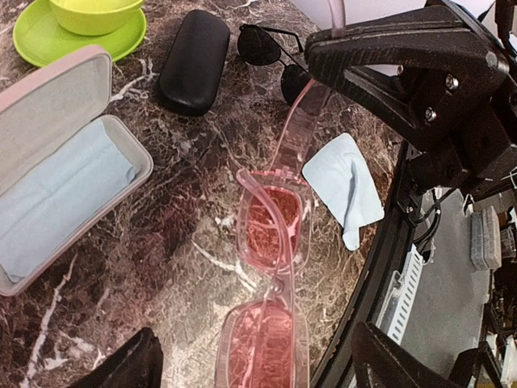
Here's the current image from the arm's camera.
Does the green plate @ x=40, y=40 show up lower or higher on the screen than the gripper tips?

higher

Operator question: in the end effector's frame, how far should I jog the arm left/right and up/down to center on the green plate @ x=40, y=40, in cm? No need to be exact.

left by 22cm, then up by 15cm

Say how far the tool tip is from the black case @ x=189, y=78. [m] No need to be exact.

0.23m

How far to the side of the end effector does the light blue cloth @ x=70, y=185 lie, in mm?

left by 145mm

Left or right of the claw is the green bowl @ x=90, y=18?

left

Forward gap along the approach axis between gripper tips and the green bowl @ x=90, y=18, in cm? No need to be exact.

18cm

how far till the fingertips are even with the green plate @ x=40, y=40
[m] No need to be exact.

0.18m

